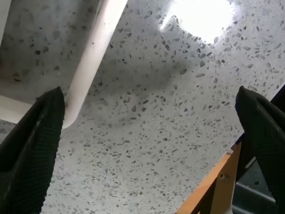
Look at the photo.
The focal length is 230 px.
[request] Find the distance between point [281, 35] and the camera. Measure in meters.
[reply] approx. 0.160 meters
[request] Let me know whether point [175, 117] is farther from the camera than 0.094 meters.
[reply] yep
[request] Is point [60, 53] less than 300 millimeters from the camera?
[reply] yep
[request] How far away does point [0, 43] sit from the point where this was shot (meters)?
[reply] approx. 0.129 meters
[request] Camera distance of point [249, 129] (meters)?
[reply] approx. 0.113 meters
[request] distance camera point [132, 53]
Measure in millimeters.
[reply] approx. 150 millimeters
